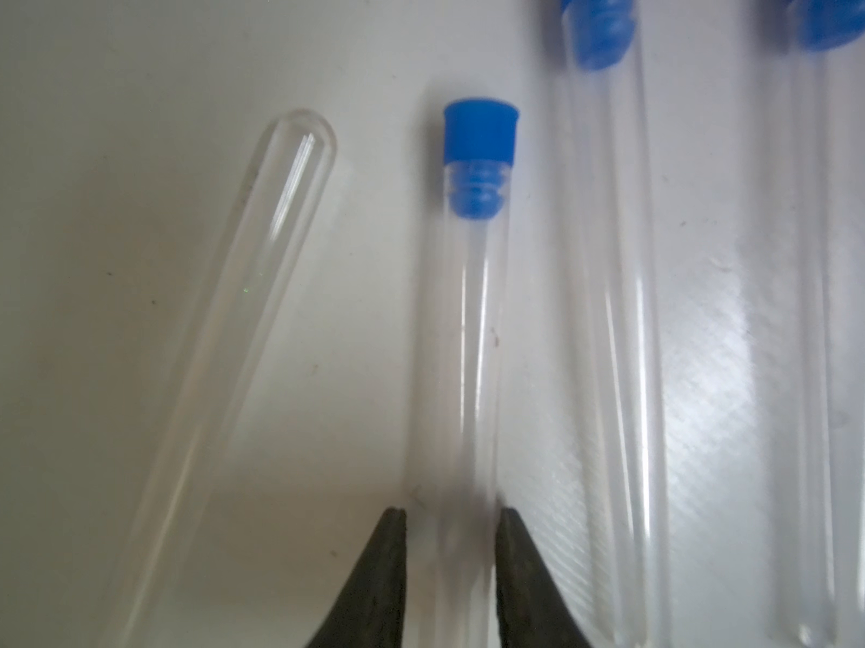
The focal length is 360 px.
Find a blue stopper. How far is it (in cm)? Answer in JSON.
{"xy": [605, 36], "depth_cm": 7.6}
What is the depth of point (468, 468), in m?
0.10
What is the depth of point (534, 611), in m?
0.06
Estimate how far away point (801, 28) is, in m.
0.08
